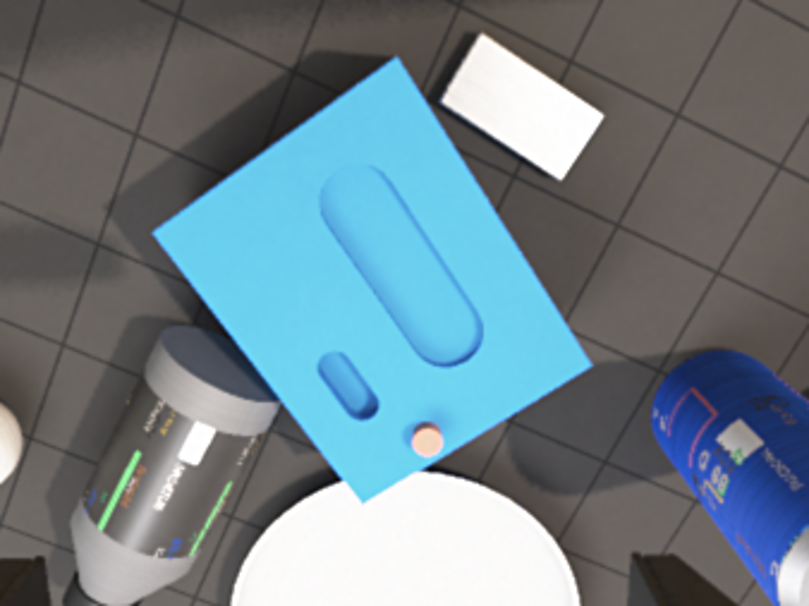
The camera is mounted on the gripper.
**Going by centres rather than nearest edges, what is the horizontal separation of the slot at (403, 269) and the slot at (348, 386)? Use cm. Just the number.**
4.6

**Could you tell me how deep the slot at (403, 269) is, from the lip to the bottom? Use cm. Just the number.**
0.5

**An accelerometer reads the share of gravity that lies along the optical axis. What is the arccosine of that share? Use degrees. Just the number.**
15

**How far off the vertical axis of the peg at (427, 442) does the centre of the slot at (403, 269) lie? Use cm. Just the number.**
6.0

